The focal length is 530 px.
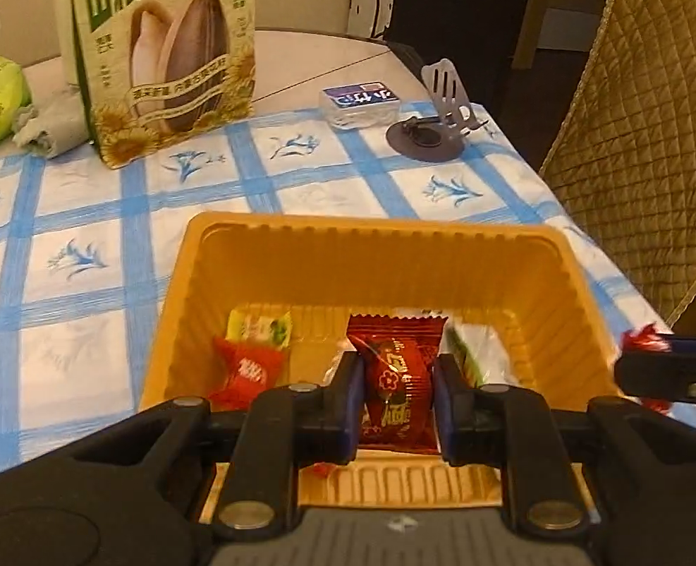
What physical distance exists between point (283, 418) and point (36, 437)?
11.68 inches

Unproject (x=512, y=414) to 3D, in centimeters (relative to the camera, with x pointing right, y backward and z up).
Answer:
(3.0, -9.1, -2.5)

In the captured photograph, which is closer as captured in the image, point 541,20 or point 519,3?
point 519,3

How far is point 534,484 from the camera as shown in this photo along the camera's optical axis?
6.7 centimetres

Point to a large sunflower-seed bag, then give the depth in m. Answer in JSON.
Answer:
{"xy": [170, 28], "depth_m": 0.440}

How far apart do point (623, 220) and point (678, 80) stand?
272 millimetres

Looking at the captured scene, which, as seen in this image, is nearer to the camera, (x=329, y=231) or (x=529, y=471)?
(x=529, y=471)

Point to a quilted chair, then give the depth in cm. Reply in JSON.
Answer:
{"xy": [682, 115], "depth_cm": 67.8}

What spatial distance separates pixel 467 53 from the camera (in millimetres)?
970

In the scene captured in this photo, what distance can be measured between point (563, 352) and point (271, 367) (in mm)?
195

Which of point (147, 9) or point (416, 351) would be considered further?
point (147, 9)

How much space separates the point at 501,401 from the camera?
0.099m

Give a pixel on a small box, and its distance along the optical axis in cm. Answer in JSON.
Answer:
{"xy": [359, 104], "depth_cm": 56.1}

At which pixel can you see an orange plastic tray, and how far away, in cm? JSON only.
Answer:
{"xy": [373, 248], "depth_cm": 36.9}

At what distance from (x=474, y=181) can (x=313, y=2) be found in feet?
2.797

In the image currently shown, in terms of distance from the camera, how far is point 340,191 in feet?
1.626

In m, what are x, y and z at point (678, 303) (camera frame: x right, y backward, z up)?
(0.549, -0.756, -0.044)

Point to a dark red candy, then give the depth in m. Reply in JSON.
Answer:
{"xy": [398, 390], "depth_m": 0.143}

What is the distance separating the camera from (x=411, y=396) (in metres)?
0.142

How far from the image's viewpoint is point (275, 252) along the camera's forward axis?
14.50 inches

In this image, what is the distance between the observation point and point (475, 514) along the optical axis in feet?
0.205

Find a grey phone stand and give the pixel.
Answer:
(431, 121)

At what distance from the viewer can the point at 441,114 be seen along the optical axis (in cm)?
50.9
